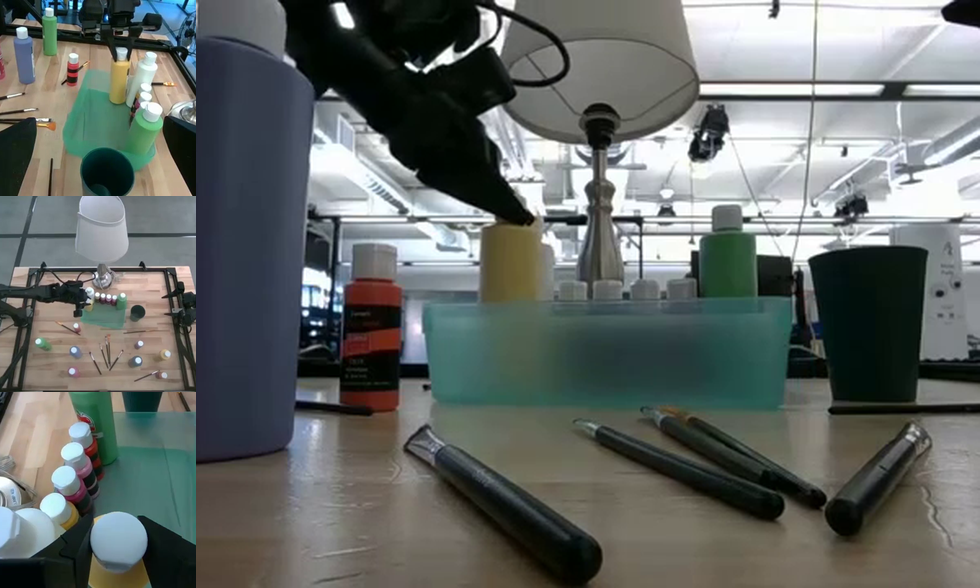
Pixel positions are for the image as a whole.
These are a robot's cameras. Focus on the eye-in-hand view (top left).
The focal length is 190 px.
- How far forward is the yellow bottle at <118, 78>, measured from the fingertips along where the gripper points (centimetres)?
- Close to 37.6 centimetres.
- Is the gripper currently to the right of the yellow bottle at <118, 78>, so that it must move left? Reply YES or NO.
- NO
